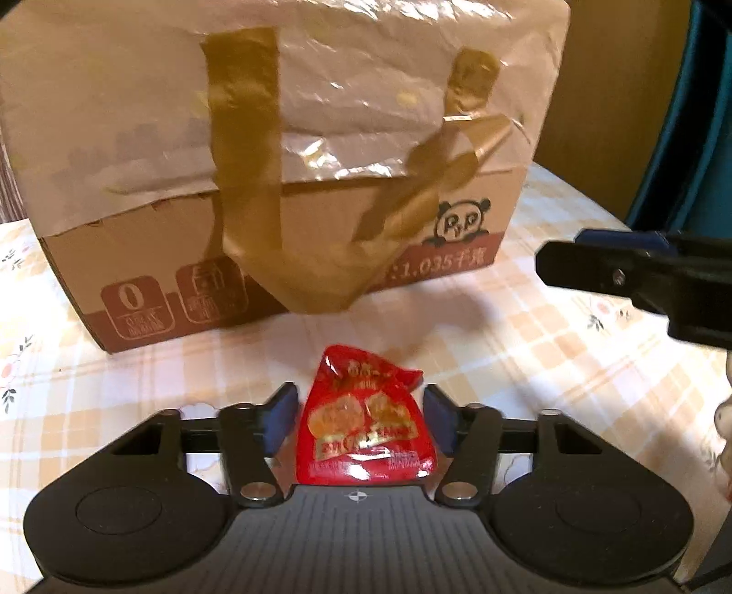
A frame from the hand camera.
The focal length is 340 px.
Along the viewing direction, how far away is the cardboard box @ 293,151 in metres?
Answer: Roughly 0.133 m from the viewpoint.
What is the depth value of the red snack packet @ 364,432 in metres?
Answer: Looks like 0.129 m.
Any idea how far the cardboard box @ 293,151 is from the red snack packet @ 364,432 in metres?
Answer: Approximately 0.120 m.
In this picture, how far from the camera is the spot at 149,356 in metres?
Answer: Maybe 0.178 m.
